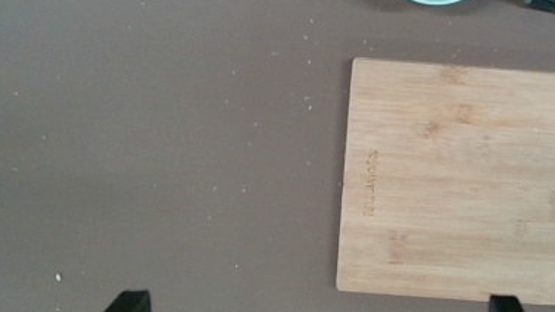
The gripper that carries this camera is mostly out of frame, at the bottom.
Checking: how far is the cutting board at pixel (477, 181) from my camera right now? In centimetres, please. No need to be exact. Leave out the unit. 56
How far does the cutting board sit to either side of the jaws? In centimetres, please. No need to be exact. Leave out the unit. Use signs: + is right. +13
